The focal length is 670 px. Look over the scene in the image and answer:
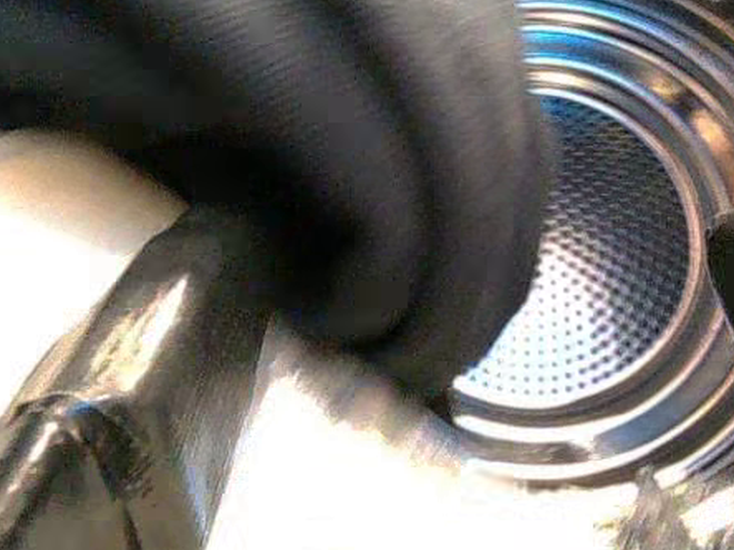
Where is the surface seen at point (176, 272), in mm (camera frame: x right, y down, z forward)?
(-19, 0, 70)

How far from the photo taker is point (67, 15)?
7.5 centimetres

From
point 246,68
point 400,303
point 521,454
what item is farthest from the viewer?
point 521,454

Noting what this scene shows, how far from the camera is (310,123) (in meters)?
0.077

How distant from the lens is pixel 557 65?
2.203 feet

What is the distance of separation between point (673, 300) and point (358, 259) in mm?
564

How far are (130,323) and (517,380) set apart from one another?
1.824ft

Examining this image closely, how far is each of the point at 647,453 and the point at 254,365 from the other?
505 millimetres

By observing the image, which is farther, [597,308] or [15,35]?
[597,308]

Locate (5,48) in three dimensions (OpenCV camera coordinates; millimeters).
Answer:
(-44, -28, 83)

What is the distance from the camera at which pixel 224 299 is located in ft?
0.244

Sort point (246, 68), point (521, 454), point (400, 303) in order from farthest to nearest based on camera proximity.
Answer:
point (521, 454), point (400, 303), point (246, 68)

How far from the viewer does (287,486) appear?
96mm

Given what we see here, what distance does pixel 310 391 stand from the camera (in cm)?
9.9

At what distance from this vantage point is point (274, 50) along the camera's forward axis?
0.076m

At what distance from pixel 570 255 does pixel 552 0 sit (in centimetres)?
25.9

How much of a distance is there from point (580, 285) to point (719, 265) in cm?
53.5

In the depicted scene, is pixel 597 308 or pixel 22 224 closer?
pixel 22 224

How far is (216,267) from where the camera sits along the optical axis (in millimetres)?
74

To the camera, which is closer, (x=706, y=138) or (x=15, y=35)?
(x=15, y=35)

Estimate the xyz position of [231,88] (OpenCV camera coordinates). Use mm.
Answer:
(-15, -20, 73)

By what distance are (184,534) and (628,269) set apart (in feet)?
1.939

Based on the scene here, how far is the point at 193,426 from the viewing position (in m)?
0.067
